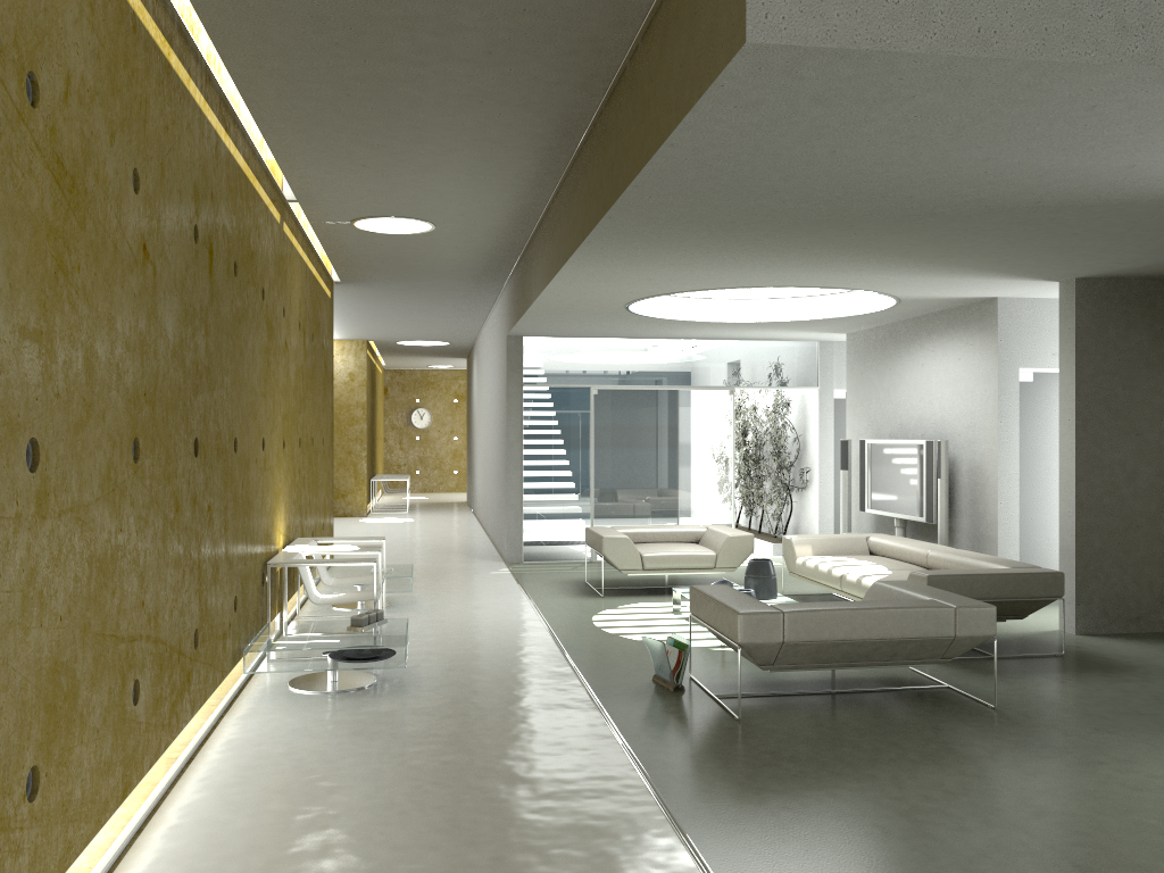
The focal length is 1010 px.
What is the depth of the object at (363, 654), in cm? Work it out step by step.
Opposite edges: (340, 655), (388, 654)
Physical size ≈ 28.5 cm
Size in pixels = √((388 - 340)² + (655 - 654)²) = 48 px
Depth = focal length · physical size / size in pixels = 1010 · 28.5 / 48 = 599.7 cm
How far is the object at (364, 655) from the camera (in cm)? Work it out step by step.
Opposite edges: (327, 656), (396, 653)
Physical size ≈ 41.4 cm
Size in pixels = √((396 - 327)² + (656 - 653)²) = 69 px
Depth = focal length · physical size / size in pixels = 1010 · 41.4 / 69 = 606.0 cm
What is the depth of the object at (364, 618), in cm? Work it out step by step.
Opposite edges: (347, 629), (385, 618)
Physical size ≈ 24.9 cm
Size in pixels = √((385 - 347)² + (629 - 618)²) = 40 px
Depth = focal length · physical size / size in pixels = 1010 · 24.9 / 40 = 628.7 cm
